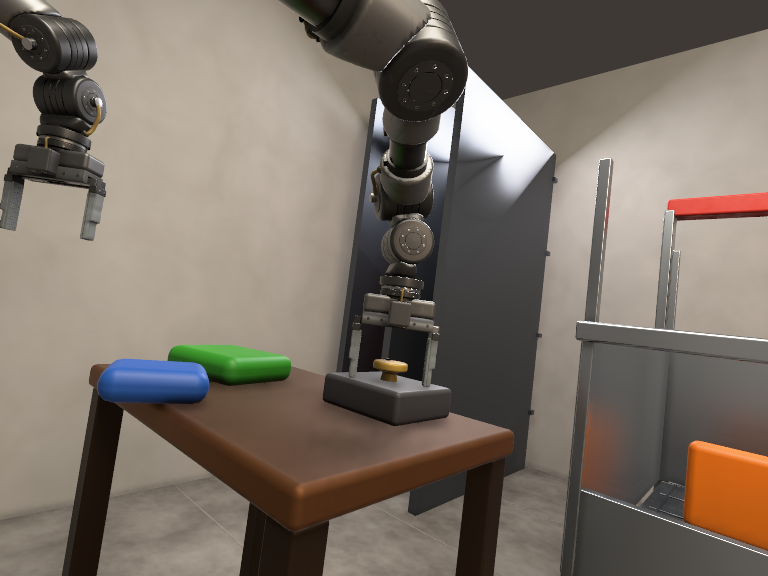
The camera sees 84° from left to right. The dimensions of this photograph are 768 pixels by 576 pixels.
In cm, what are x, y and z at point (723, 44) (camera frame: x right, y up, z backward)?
(210.2, 150.8, -262.9)

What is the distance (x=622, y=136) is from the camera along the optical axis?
2.947 m

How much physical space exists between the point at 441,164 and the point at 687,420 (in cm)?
184.2

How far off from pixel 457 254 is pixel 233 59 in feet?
5.075

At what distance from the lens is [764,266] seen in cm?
236.5

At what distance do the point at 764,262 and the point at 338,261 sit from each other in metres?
2.464

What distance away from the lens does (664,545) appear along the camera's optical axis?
63.6 centimetres

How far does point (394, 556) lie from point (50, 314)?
1683 millimetres

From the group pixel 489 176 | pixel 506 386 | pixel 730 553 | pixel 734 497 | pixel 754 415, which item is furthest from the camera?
pixel 506 386

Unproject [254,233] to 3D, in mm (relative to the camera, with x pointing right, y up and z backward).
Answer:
(-716, 301, -2346)

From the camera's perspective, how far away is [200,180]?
2.112 m

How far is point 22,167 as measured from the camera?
64.9 cm

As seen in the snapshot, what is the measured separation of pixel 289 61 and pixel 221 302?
143.9cm

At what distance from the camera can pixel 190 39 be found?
204.3 cm

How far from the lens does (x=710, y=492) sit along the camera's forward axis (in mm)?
960

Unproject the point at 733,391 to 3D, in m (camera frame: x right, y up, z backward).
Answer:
(1.016, -0.301, -1.234)

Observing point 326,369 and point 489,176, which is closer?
point 489,176

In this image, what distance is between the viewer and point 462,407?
2.352 meters

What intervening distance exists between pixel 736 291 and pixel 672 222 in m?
1.494

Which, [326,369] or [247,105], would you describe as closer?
[247,105]

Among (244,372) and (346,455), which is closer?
(346,455)

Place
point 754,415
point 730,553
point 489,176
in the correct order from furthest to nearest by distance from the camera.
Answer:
point 489,176 > point 754,415 > point 730,553

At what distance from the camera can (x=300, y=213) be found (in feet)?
8.425
